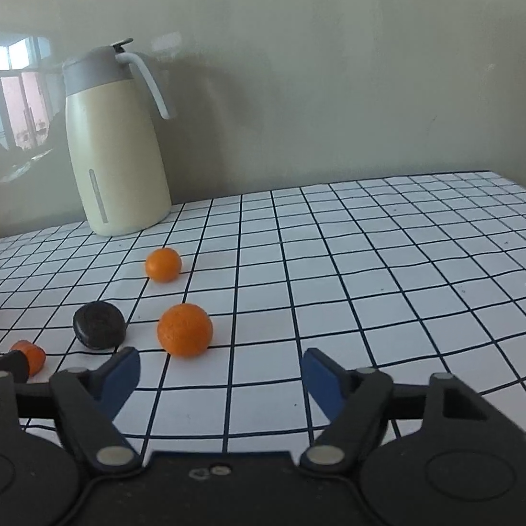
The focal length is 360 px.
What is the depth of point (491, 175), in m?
0.479
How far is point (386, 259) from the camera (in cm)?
32.0
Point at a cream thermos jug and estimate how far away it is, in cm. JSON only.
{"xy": [117, 163], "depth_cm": 45.7}
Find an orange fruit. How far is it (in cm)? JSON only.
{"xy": [183, 330], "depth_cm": 23.9}
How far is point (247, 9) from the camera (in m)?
0.459
